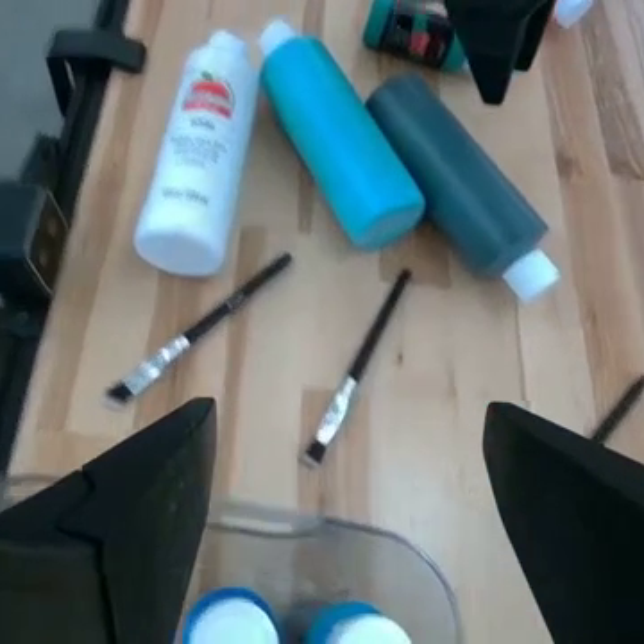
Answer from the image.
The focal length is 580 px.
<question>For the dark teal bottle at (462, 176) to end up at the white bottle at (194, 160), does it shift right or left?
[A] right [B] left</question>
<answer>B</answer>
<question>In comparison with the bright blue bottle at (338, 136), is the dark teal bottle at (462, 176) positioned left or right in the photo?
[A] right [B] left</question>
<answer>A</answer>
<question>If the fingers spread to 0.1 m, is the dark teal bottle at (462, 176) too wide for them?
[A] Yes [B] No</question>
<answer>B</answer>
